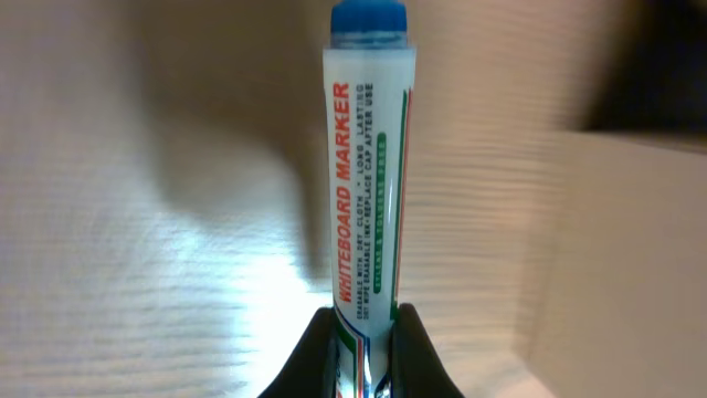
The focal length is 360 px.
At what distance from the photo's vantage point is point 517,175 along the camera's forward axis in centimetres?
16.1

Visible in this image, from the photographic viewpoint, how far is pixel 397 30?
0.187 ft

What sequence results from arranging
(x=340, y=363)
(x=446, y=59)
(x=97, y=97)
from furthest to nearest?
1. (x=446, y=59)
2. (x=97, y=97)
3. (x=340, y=363)

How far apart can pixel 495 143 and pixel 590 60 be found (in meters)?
0.06

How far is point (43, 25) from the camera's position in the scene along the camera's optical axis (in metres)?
0.10

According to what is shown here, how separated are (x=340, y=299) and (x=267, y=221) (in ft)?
0.22

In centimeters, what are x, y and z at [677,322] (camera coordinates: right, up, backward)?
(11.8, -4.5, -13.0)

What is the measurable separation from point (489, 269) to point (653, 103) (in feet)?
0.37

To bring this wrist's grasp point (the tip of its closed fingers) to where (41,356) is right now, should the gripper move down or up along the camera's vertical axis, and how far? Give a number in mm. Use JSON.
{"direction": "down", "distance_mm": 22}

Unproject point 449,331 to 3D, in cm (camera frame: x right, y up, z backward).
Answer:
(4.7, -6.6, -18.0)

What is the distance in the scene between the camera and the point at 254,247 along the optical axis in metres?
0.14

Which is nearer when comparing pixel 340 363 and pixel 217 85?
pixel 340 363

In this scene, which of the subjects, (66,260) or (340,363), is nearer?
(340,363)

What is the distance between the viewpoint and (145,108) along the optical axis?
0.365 ft

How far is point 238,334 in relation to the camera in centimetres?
14.6

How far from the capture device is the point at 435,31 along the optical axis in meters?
0.13

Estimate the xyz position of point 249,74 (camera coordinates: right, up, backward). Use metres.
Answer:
(-0.035, 0.041, -0.117)

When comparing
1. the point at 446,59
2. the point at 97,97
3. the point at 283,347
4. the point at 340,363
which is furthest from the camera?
the point at 283,347

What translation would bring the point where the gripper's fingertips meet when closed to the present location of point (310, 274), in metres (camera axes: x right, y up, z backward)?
(-0.017, 0.003, -0.052)

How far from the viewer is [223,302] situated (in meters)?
0.14

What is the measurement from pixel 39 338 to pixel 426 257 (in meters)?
0.15

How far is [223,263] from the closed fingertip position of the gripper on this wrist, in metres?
0.06

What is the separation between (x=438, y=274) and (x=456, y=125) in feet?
0.22

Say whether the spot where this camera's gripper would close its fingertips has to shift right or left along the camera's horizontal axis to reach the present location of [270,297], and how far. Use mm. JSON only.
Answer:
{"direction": "left", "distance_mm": 34}

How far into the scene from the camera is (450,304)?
6.86 inches

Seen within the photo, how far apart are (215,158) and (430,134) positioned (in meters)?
0.08

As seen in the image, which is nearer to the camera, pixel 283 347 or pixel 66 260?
pixel 66 260
